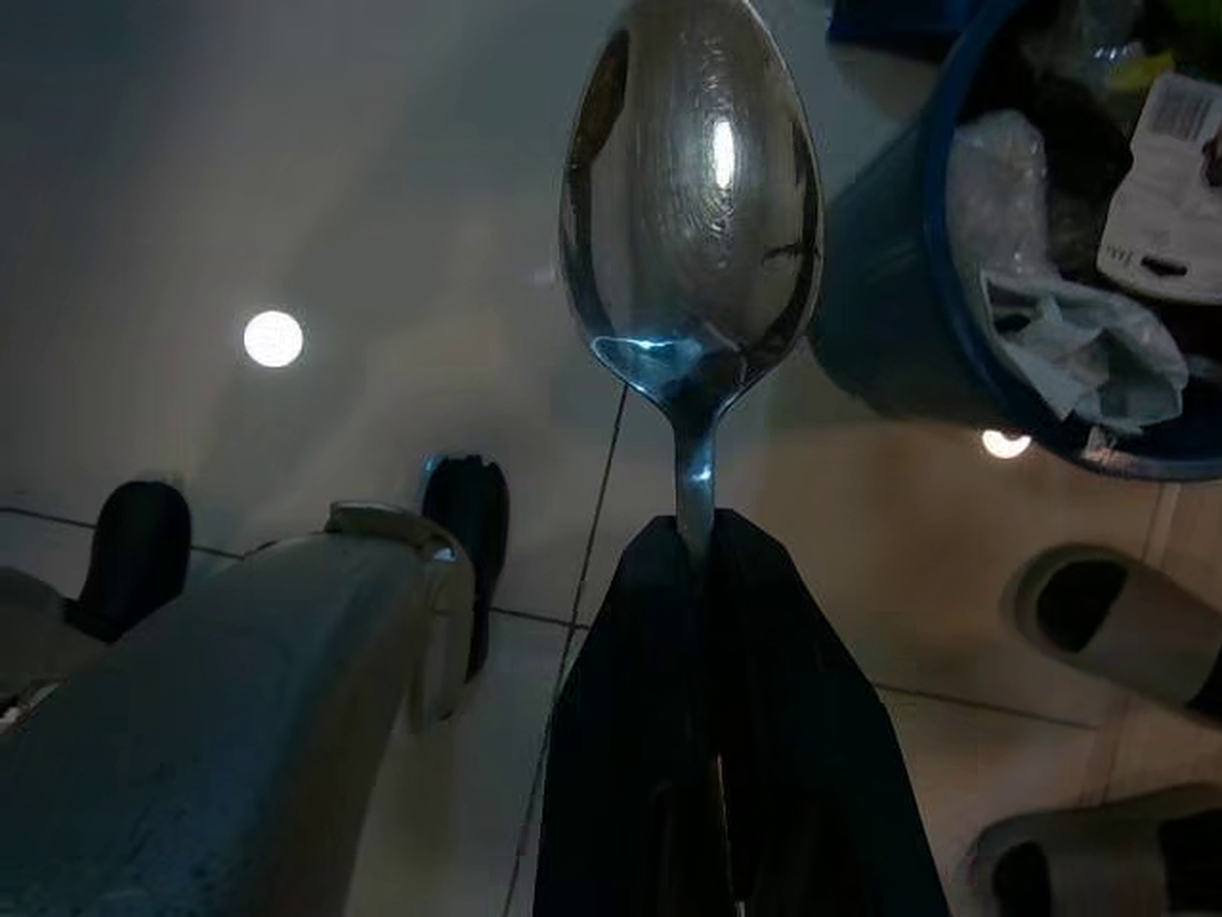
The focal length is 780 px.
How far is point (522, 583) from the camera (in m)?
0.627
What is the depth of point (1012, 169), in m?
0.362
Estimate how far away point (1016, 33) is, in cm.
37.4
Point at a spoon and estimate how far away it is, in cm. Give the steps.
Location: (694, 190)
Opposite edges: (564, 280), (820, 280)
Span in the image = 820 - 564 = 256 px
Actual span ≈ 4.0 cm
Depth = focal length * actual span / span in the image = 780 * 4.0 / 256 = 12.2 cm
